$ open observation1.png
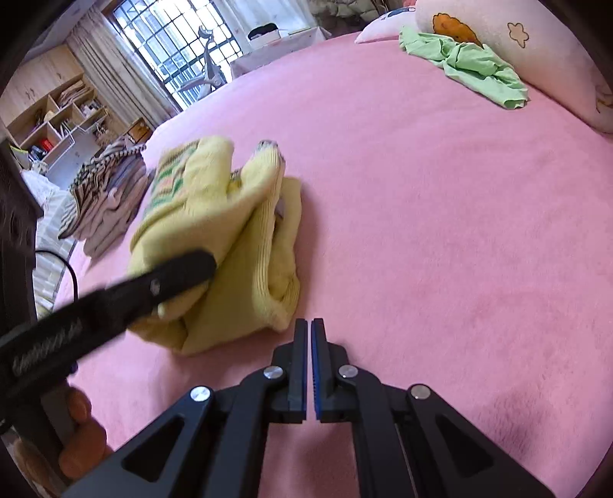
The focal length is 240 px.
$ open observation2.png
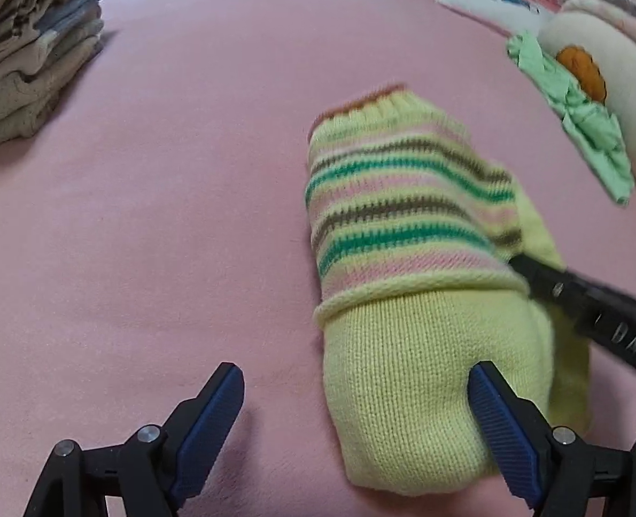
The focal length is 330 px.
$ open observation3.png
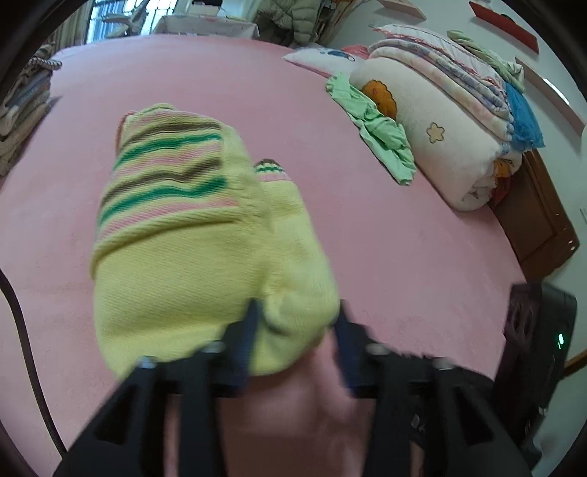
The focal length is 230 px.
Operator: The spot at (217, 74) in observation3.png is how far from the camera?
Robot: About 42.4 centimetres
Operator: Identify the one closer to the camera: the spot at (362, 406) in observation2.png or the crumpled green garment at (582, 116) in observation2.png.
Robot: The spot at (362, 406) in observation2.png
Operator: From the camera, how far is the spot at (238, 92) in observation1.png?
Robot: About 69.2 centimetres
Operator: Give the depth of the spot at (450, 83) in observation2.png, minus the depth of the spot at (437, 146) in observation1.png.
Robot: 18.0 centimetres
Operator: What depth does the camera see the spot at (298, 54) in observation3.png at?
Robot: About 77.7 centimetres
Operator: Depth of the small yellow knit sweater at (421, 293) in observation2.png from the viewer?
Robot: About 11.4 centimetres
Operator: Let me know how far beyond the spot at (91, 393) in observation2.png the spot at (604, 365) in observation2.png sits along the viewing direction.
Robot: About 6.0 centimetres
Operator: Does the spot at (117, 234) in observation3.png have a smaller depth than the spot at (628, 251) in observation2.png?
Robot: Yes
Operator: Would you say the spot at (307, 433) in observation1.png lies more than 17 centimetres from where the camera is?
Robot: No
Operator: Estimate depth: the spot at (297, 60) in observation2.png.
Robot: About 32.5 centimetres
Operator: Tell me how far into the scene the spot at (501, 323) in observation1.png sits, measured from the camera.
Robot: About 10.4 centimetres
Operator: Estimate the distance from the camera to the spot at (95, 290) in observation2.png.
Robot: About 15.2 centimetres
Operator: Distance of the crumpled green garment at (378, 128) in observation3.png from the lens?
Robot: About 52.3 centimetres
